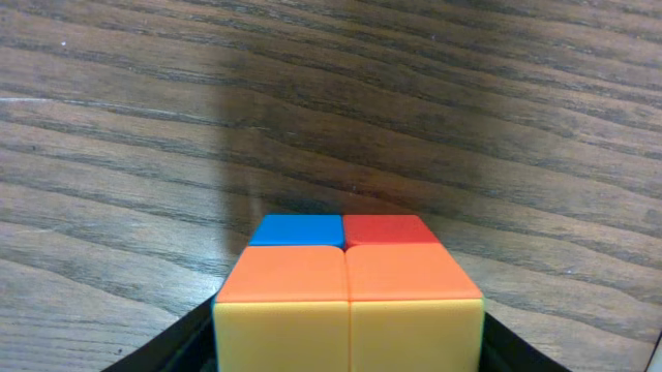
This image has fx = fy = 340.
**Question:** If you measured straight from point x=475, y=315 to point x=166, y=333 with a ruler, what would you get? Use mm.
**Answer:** 61

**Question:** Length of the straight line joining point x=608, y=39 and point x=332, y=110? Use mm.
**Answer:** 84

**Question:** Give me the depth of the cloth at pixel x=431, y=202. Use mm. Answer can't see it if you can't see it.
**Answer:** can't see it

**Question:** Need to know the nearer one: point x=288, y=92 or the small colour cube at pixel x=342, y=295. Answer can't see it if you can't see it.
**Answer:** small colour cube at pixel x=342, y=295

